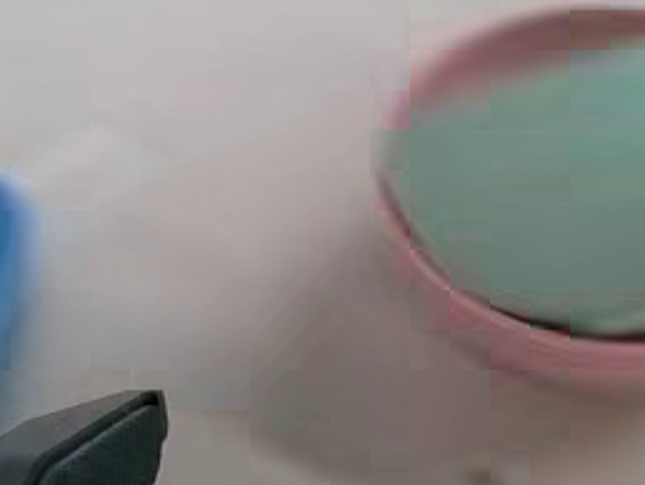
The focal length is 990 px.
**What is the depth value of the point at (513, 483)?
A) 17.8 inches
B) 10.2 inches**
B) 10.2 inches

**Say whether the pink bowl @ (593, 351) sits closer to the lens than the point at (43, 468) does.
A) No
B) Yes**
A) No

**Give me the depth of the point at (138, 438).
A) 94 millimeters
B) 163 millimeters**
A) 94 millimeters

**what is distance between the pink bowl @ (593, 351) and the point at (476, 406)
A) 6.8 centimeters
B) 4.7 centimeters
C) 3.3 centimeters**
B) 4.7 centimeters

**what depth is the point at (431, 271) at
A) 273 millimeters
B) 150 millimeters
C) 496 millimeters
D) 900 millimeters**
A) 273 millimeters

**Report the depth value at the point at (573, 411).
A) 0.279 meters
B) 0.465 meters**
A) 0.279 meters

